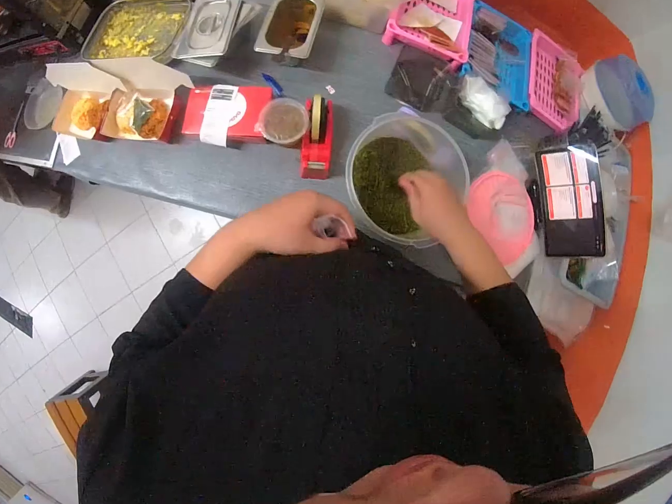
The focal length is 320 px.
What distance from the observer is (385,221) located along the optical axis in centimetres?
58.9

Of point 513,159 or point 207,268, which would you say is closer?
point 207,268

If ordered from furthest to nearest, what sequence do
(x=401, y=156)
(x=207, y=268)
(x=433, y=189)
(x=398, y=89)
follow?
(x=398, y=89), (x=401, y=156), (x=433, y=189), (x=207, y=268)

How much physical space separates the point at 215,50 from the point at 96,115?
0.344 meters

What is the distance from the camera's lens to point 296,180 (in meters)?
0.675

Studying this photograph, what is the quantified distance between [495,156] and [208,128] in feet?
2.134

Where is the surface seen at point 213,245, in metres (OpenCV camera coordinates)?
(-0.142, -0.008, 0.352)

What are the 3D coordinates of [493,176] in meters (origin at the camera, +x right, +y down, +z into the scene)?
(0.362, -0.171, 0.651)

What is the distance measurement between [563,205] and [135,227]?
1710 mm

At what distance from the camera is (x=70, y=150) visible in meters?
0.580

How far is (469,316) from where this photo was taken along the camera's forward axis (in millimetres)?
400

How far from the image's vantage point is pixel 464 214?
45.5 centimetres

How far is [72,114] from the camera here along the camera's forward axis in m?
0.536

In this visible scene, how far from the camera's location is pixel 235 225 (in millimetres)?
351

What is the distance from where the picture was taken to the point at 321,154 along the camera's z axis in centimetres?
59.3

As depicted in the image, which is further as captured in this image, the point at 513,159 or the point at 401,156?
the point at 513,159

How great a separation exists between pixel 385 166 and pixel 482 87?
0.317 metres

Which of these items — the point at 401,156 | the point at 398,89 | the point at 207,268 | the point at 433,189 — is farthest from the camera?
the point at 398,89

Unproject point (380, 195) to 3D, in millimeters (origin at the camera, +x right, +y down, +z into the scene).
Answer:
(82, -104, 582)

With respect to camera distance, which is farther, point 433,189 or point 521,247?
point 521,247

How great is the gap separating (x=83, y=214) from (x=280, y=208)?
64.64 inches

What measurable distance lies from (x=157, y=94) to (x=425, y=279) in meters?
0.696

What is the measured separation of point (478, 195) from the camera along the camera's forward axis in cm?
64.9
